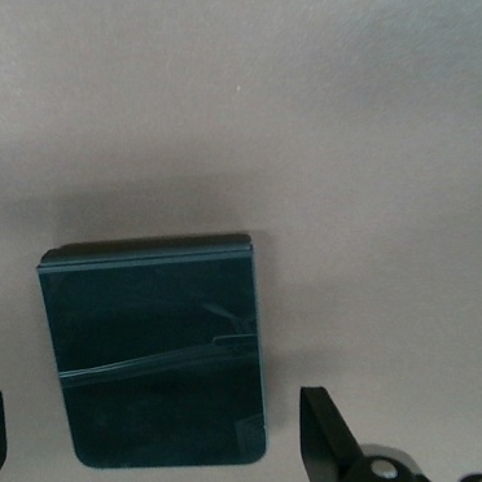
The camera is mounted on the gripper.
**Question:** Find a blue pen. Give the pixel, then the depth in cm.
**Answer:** Not in view

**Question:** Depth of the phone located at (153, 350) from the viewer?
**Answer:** Roughly 16.4 cm

